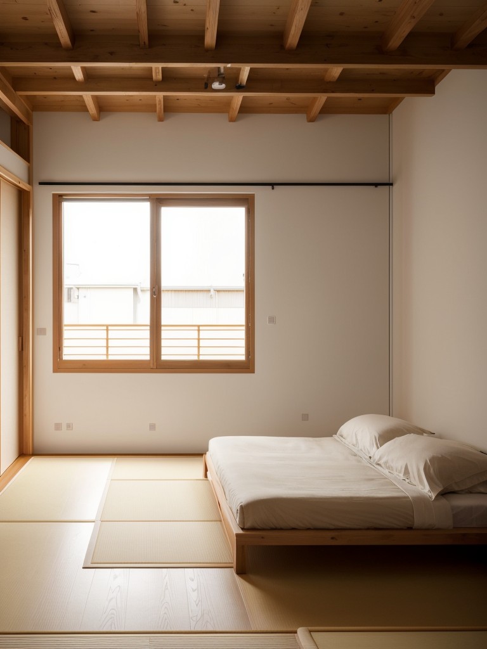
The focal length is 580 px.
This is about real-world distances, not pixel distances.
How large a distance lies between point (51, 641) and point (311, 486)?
5.01 ft

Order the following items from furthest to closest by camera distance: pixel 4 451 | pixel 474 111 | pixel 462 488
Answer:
pixel 4 451
pixel 474 111
pixel 462 488

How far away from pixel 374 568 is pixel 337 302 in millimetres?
2967

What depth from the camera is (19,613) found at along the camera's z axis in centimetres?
247

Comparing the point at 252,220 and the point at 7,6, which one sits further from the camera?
the point at 252,220

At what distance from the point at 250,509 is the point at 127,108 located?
4.02m

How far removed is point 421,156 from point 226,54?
191 cm

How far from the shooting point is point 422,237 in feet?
15.9

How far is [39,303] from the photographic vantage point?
5.42 metres

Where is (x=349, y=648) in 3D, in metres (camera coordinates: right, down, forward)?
(0.40, 1.22, 2.16)

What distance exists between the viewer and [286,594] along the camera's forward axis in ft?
8.82

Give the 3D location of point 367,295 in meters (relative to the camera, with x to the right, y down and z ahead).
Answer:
(1.20, -0.29, 5.58)

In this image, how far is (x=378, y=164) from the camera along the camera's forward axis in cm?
560

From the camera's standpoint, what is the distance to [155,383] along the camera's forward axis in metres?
5.47

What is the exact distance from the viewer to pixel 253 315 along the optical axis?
18.1 feet

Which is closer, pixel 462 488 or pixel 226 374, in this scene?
pixel 462 488

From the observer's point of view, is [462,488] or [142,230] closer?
[462,488]

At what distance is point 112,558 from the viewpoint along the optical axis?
3037 millimetres

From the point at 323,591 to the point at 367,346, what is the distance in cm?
314

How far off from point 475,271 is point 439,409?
3.91ft

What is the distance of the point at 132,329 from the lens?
5652mm

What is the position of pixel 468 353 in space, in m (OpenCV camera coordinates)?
(1.57, 0.21, 4.02)

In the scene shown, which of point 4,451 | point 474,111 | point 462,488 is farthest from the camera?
point 4,451
